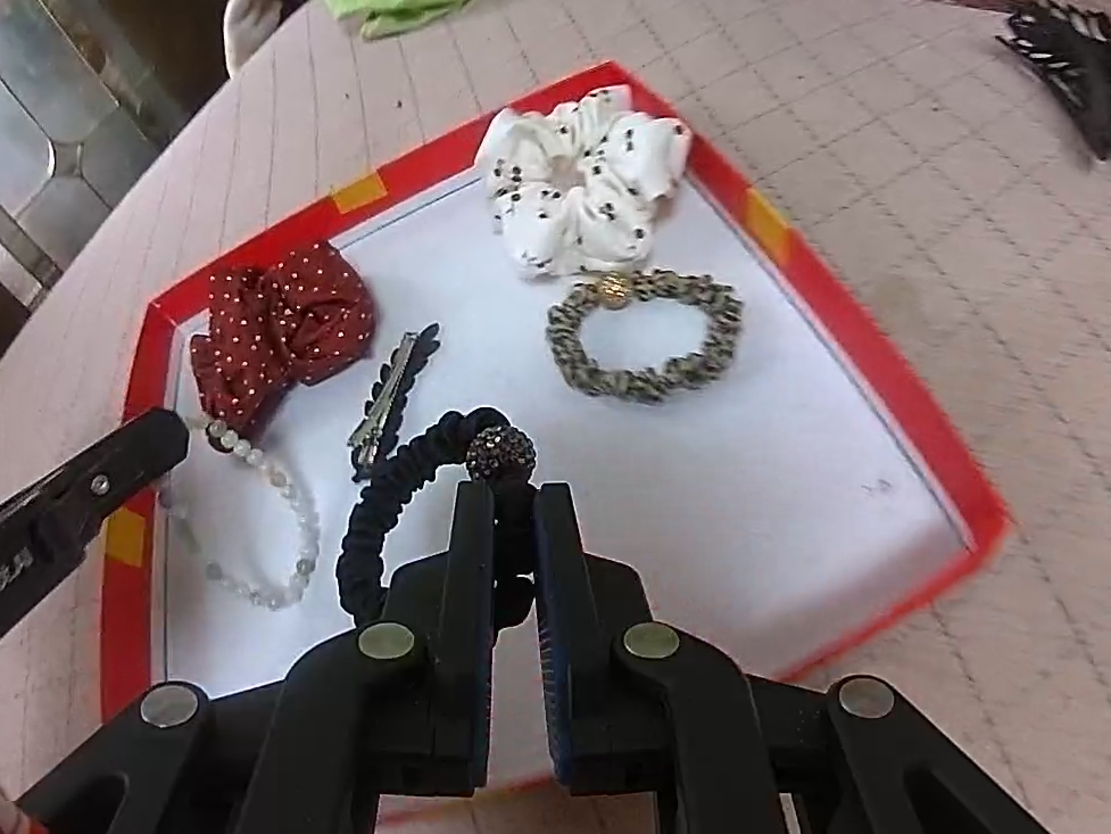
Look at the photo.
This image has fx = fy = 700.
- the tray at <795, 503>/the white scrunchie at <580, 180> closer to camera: the tray
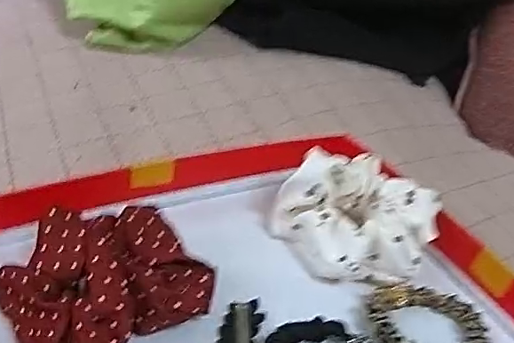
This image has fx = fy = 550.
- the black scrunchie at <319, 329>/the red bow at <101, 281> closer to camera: the red bow
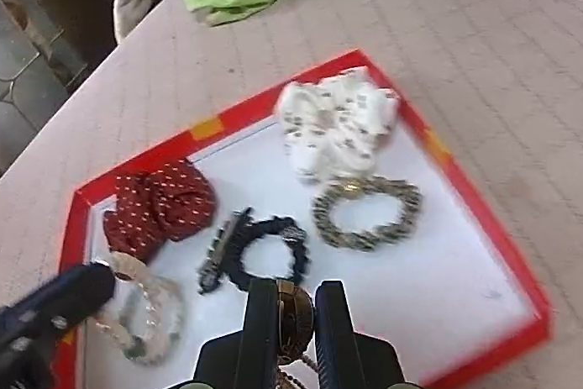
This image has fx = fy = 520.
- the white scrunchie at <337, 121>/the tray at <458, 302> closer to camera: the tray
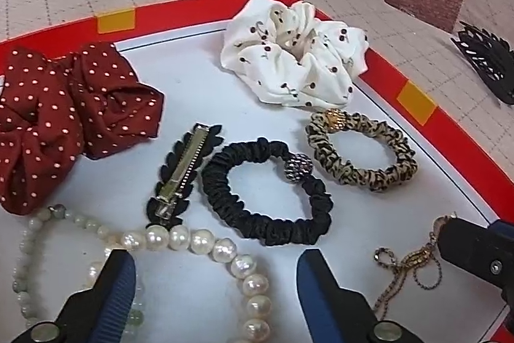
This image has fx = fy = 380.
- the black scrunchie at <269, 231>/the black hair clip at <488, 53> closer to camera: the black scrunchie
